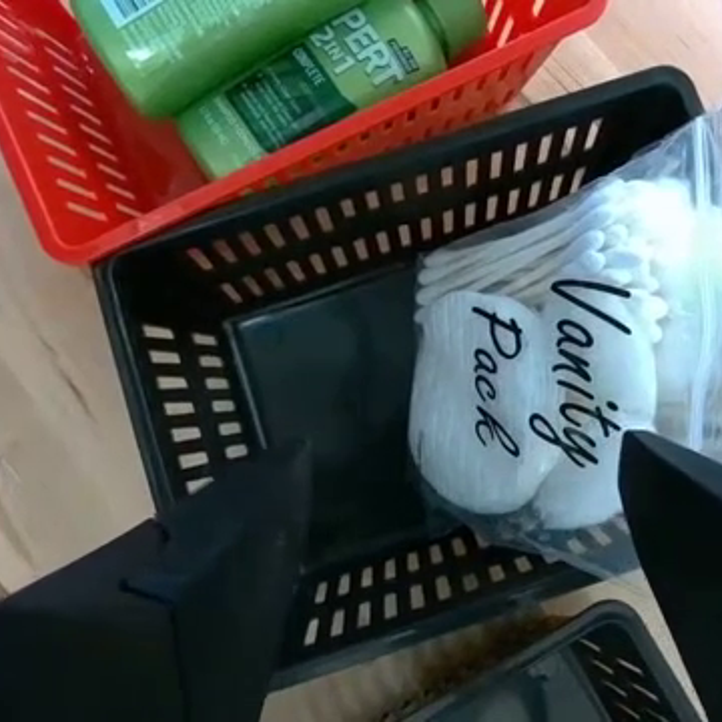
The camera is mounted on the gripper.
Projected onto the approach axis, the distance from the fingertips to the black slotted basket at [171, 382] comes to 0.062m.
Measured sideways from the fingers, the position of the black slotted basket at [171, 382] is 0.075m to the left.
